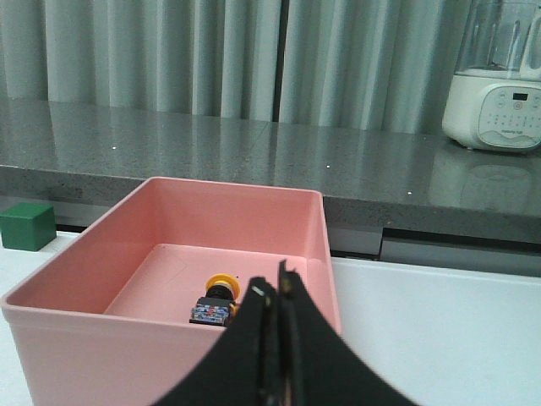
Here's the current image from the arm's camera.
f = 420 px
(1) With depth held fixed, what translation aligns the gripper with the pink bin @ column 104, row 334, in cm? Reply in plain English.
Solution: In the plane normal to the approach direction, the tool must move to align with the pink bin by 11.7 cm left and 12.2 cm down.
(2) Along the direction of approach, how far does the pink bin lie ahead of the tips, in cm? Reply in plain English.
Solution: Along where the gripper points, the separation between its tips and the pink bin is 13.8 cm.
